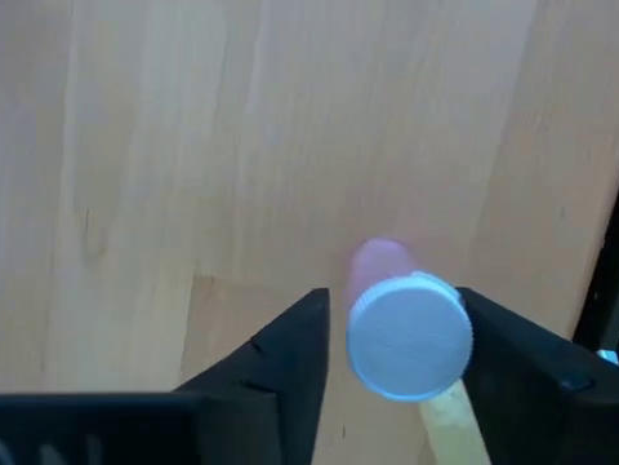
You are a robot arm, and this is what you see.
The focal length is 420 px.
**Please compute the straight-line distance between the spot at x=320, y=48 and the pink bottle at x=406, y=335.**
Around 9.7 centimetres, point to point.

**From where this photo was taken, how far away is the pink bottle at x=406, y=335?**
It's 8.5 centimetres away.

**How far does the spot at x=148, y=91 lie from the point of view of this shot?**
The spot at x=148, y=91 sits about 14.0 centimetres away.

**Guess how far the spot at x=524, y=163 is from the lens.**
It's 14.0 centimetres away.

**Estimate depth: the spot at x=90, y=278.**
Its depth is about 15.1 centimetres.

